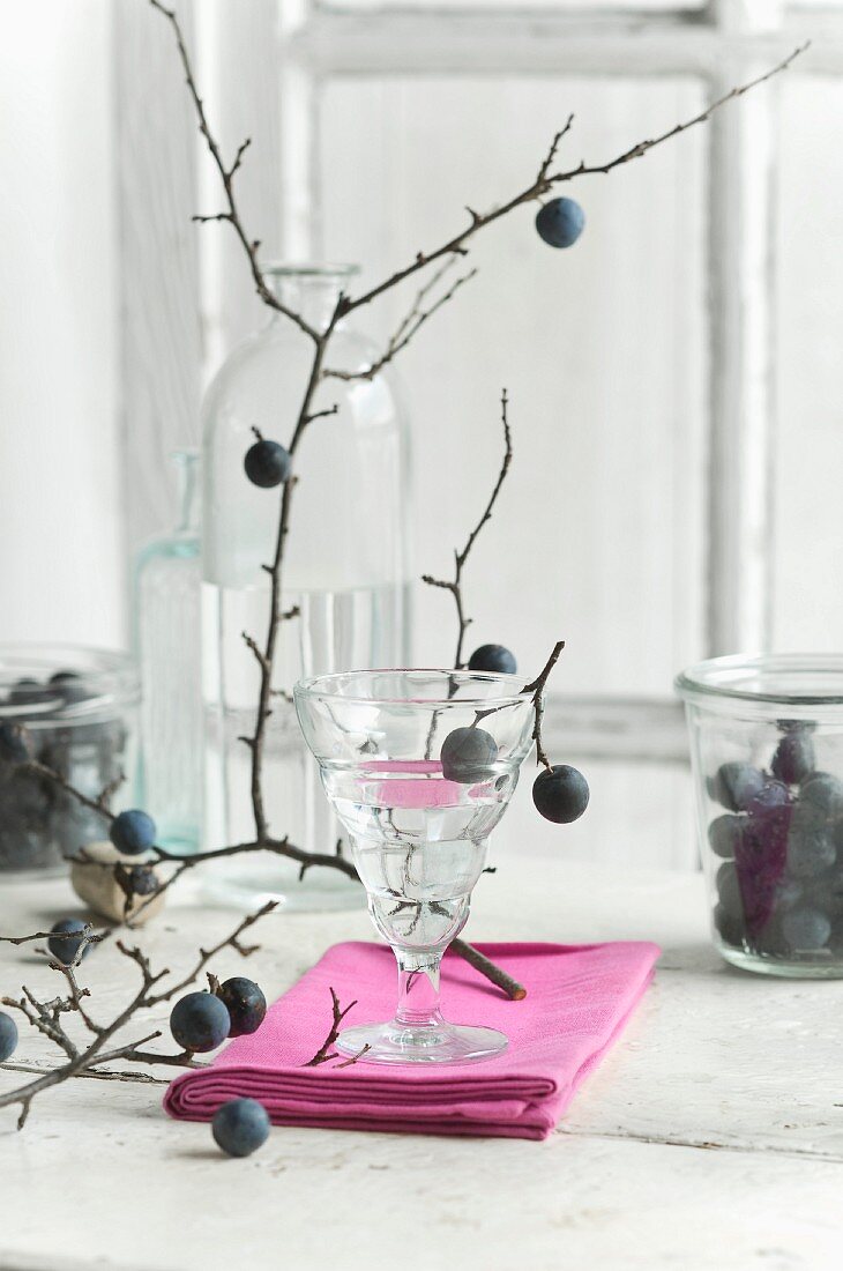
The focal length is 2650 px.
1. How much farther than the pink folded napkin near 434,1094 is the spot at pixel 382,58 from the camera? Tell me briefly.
52.9 centimetres.
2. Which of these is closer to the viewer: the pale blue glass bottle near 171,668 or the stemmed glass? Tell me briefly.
The stemmed glass.
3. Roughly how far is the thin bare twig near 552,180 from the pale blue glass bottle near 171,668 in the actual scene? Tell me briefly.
They're about 31.4 centimetres apart.
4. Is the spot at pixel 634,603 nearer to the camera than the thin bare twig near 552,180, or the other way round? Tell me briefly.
The thin bare twig near 552,180 is closer to the camera.
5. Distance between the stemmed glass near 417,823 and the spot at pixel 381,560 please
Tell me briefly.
Approximately 24.8 centimetres.
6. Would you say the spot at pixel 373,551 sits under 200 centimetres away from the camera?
Yes
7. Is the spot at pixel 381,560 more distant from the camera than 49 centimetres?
Yes
